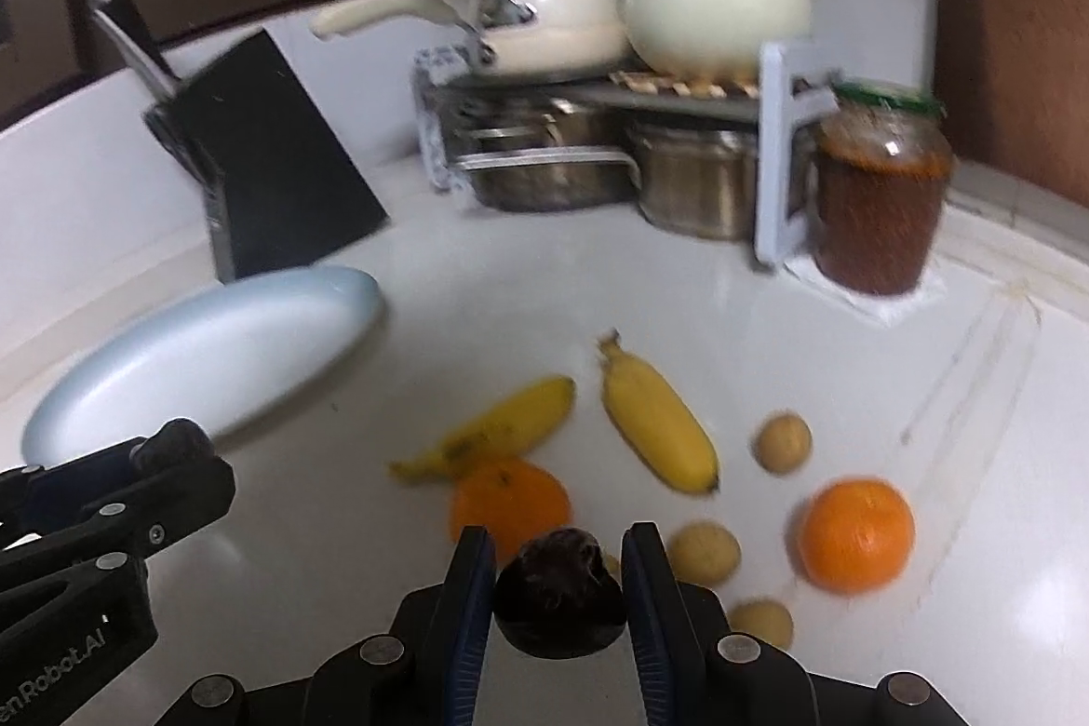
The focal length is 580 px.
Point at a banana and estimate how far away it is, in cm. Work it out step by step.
Pixel: (643, 407)
Endpoints: (626, 439), (680, 398)
Apparent span = √((680 - 626)² + (439 - 398)²) = 68 px
Real span ≈ 3.1 cm
Distance = focal length · real span / apparent span = 580 · 3.1 / 68 = 26.4 cm
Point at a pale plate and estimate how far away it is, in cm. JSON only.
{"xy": [220, 356], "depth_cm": 38.2}
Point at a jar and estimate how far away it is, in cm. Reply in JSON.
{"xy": [886, 159], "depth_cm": 30.1}
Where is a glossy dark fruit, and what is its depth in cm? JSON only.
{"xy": [556, 600], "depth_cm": 10.6}
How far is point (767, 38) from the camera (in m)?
0.349
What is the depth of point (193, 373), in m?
0.367
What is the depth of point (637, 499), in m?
0.248
